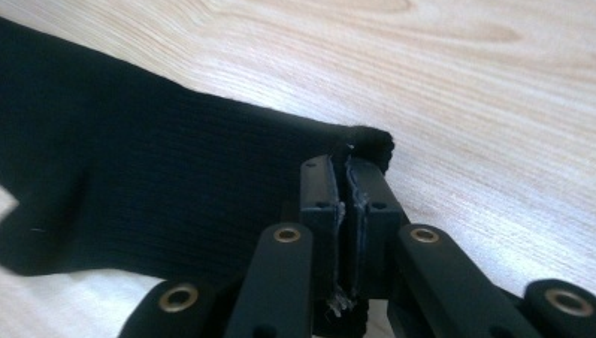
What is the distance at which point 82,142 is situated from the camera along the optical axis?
13.3cm

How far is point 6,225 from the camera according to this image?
11.7 centimetres

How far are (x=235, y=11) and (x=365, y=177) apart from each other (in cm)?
13.0

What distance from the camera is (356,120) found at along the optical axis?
0.450ft

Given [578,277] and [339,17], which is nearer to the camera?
[578,277]

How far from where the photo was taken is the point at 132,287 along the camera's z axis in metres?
0.109

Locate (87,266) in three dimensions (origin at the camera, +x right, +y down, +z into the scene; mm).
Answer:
(-74, 34, 114)

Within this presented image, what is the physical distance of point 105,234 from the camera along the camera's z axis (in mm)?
107

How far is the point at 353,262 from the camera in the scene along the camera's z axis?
80 mm

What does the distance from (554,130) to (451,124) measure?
39 mm

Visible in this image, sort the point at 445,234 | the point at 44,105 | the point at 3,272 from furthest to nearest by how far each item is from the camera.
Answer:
the point at 44,105
the point at 3,272
the point at 445,234

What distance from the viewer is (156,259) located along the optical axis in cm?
10.0

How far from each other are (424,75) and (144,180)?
12.2cm

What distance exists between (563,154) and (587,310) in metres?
0.090

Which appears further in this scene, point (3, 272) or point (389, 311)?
point (3, 272)

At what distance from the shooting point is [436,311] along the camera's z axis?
53 mm

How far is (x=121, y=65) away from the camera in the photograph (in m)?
0.160

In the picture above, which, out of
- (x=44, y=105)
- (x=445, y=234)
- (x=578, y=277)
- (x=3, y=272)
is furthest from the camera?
(x=44, y=105)

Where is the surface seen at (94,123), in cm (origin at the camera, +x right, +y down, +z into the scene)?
(-8.6, -1.9, 13.8)

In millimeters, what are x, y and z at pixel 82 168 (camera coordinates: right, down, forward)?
(-83, 0, 125)

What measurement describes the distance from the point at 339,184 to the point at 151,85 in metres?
0.103

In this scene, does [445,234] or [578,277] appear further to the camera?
[578,277]

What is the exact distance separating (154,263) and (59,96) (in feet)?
0.345
